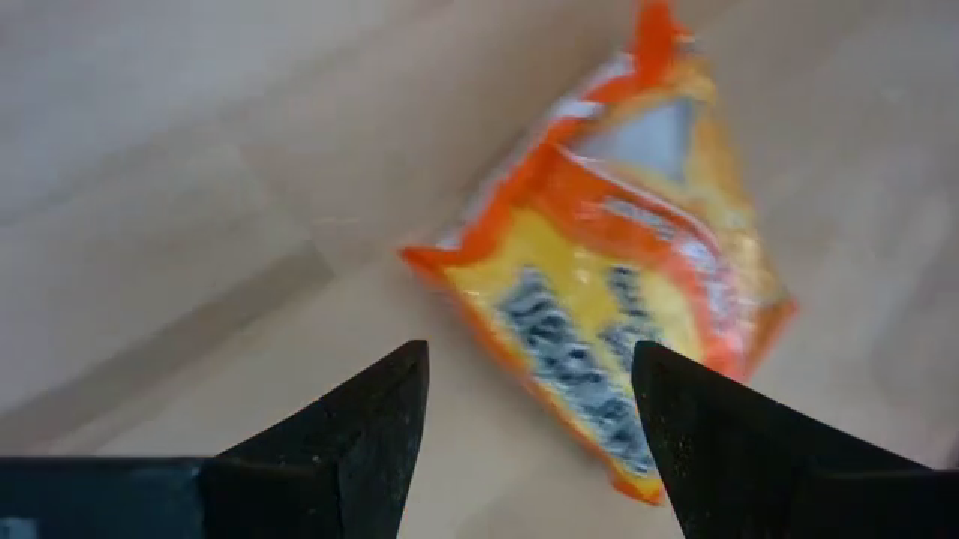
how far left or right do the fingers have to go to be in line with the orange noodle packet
right: 2 centimetres
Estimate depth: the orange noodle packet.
14 centimetres
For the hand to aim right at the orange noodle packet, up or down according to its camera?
up
